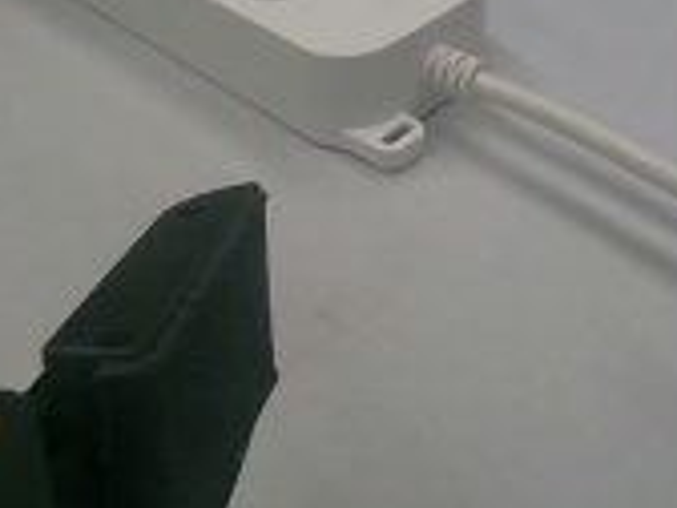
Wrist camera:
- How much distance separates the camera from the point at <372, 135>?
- Roughly 234 mm from the viewpoint.
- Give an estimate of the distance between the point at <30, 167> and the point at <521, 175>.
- Estimated: 132 mm.
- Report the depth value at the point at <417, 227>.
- I'd estimate 221 mm.
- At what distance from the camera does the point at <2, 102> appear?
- Roughly 264 mm.
